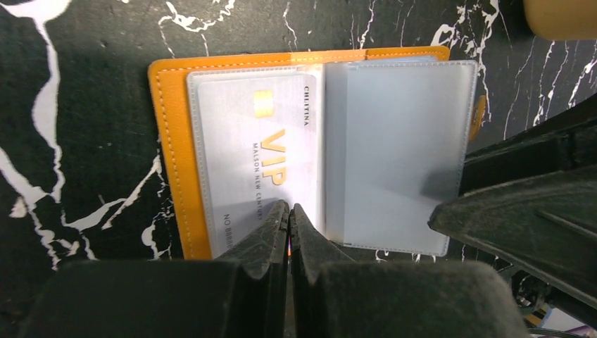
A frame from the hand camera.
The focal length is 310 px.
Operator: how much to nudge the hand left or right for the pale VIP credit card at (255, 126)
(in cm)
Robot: Left: 1.3 centimeters.
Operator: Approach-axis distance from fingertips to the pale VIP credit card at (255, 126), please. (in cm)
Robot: 1.6 centimeters.
